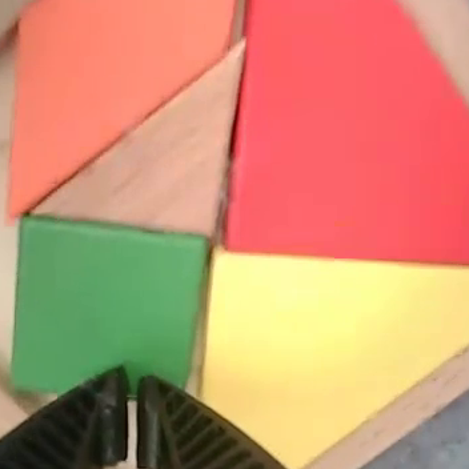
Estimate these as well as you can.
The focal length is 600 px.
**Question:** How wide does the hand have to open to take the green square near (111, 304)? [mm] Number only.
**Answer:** 37

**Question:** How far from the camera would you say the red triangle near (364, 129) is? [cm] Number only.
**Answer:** 11

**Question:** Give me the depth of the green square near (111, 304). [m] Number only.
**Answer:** 0.12

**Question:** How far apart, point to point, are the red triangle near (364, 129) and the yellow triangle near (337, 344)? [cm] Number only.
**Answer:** 4

